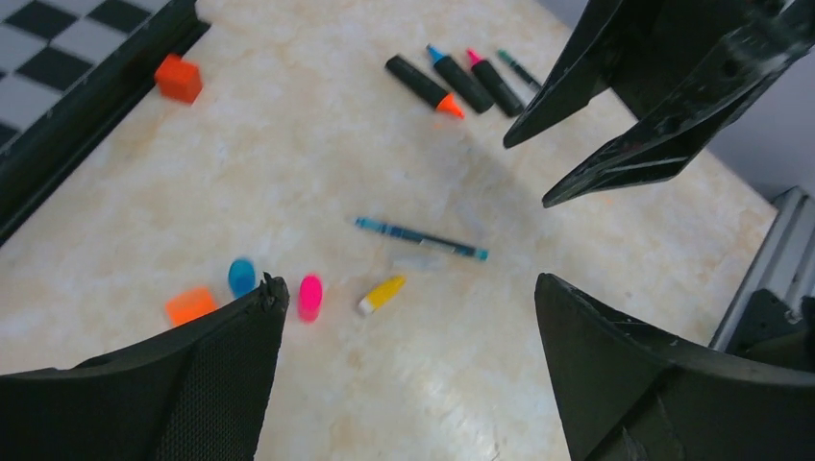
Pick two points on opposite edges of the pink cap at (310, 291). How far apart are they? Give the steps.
Real size ≈ 3.5 cm
Endpoints: (308, 322), (312, 274)
Size in the image = sqrt((312 - 308)^2 + (322 - 274)^2) = 48 px
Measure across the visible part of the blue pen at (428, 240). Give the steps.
Real size ≈ 11.5 cm
Endpoints: (355, 220), (486, 256)
Size in the image = sqrt((486 - 355)^2 + (256 - 220)^2) = 136 px
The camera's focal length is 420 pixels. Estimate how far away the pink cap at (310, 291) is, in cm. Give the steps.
Distance from the camera = focal length * real size / size in the image = 420 * 3.5 / 48 = 30.6 cm
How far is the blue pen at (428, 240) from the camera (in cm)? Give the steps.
Distance from the camera = focal length * real size / size in the image = 420 * 11.5 / 136 = 35.5 cm
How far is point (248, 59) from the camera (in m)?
0.39
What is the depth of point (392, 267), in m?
0.34
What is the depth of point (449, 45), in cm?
48.7
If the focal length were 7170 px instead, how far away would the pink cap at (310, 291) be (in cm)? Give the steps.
Distance from the camera = focal length * real size / size in the image = 7170 * 3.5 / 48 = 522.8 cm
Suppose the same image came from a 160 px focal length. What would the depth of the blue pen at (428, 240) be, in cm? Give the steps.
Distance from the camera = focal length * real size / size in the image = 160 * 11.5 / 136 = 13.5 cm
